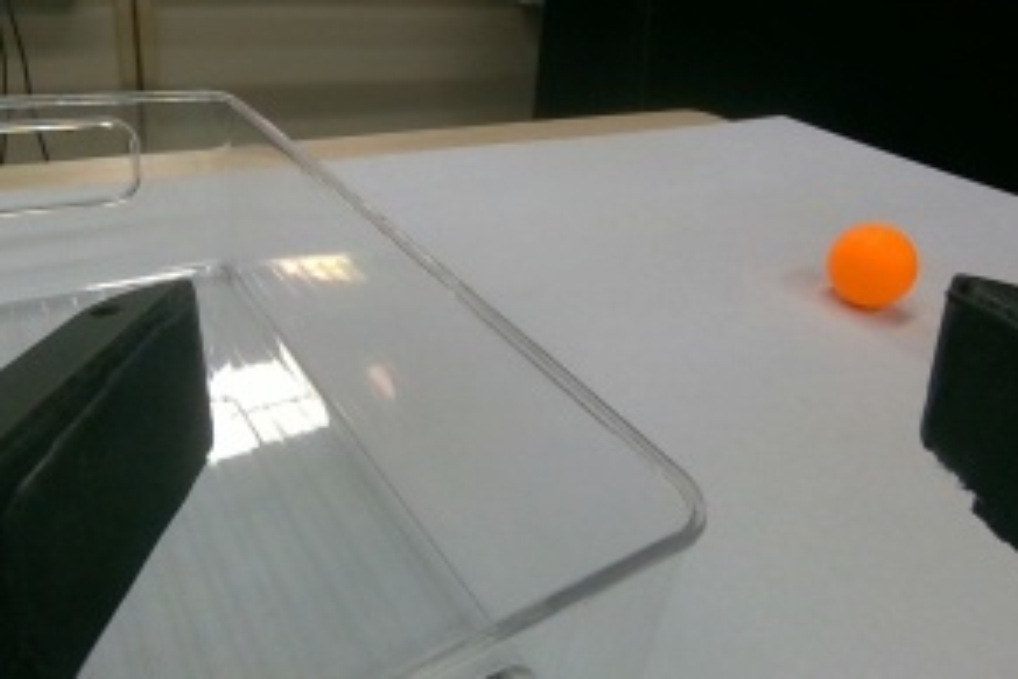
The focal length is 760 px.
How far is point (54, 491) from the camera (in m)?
0.060
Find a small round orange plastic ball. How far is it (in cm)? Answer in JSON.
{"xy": [872, 253], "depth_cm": 35.2}
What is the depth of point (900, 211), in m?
0.511
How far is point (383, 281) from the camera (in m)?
0.201
